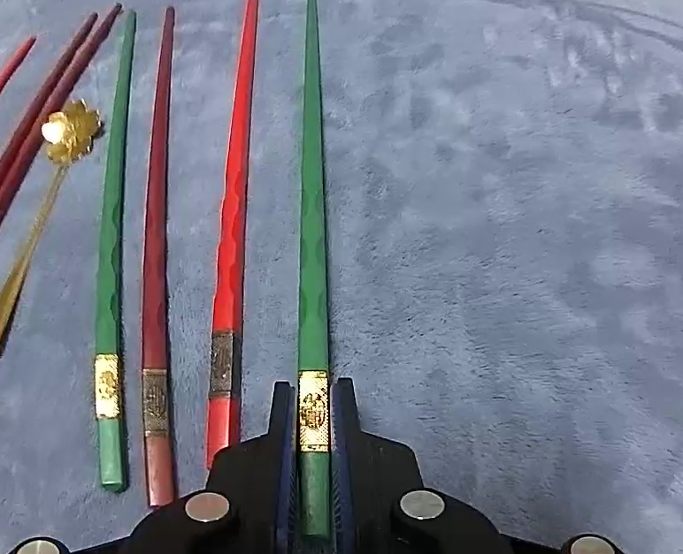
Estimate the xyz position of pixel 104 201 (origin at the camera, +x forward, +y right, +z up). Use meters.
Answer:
(0.184, -0.085, 0.027)

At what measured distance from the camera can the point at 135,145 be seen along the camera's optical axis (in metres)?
0.202

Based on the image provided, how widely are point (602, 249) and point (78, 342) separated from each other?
6.54 inches

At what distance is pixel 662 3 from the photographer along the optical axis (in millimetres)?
227

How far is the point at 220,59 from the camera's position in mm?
224

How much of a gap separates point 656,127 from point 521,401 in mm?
125

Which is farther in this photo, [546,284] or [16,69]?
[16,69]

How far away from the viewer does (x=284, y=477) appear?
86mm

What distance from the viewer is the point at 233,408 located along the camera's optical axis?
0.461 feet

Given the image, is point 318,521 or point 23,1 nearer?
point 318,521

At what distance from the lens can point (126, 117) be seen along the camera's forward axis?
8.27 inches

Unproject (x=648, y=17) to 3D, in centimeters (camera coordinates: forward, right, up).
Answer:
(22.0, 15.5, 12.8)

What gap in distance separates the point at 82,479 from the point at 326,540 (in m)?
0.071

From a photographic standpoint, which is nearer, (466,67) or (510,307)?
(510,307)

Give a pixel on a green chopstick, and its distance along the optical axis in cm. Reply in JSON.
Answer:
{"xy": [311, 201], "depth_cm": 17.3}

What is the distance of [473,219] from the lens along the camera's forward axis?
0.167 meters

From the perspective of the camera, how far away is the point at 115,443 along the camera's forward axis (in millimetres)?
137

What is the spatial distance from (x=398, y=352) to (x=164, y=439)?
6.7 centimetres
